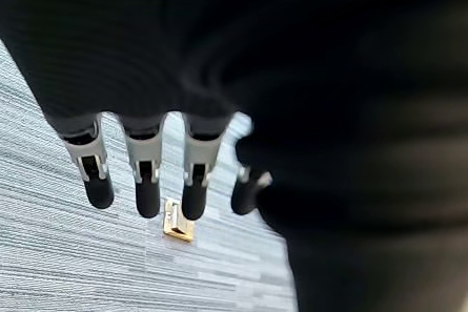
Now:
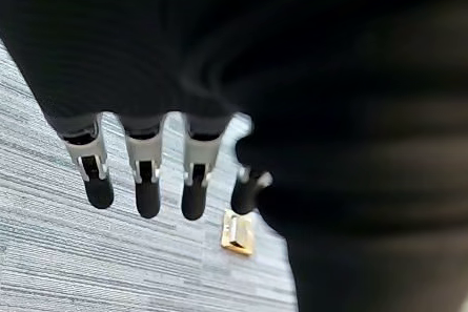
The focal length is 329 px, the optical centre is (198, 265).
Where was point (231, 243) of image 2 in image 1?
[173, 229]
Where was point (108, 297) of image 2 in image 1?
[51, 289]
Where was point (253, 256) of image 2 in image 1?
[194, 242]
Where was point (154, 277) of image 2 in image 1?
[98, 266]
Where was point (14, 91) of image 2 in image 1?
out of view
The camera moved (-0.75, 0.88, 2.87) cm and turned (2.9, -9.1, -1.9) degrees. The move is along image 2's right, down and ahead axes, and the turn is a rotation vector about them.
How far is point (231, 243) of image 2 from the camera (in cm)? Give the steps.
Match in image 1: (173, 229)
Lens distortion: small
Corrected for the turn = (173, 229) rotated by (-2.9, 9.1, 1.9) degrees = (226, 246)
Disparity in x = 226 − 231 = -5 px, too small to triangulate
Depth ≈ 86.9 cm
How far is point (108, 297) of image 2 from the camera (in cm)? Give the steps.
Match in image 1: (51, 289)
Lens distortion: small
Corrected for the turn = (51, 289) rotated by (-2.9, 9.1, 1.9) degrees = (109, 300)
Disparity in y = 300 − 297 = 3 px, too small to triangulate
Depth ≈ 67.6 cm
